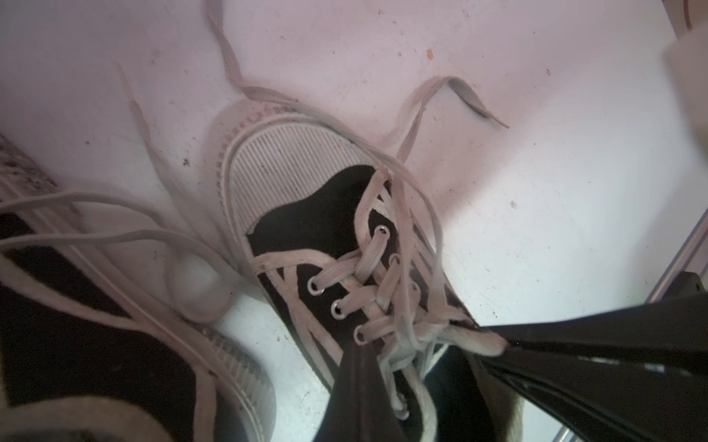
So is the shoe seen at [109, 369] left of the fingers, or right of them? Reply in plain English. Relative to the gripper, the shoe seen at [109, 369] is on the left.
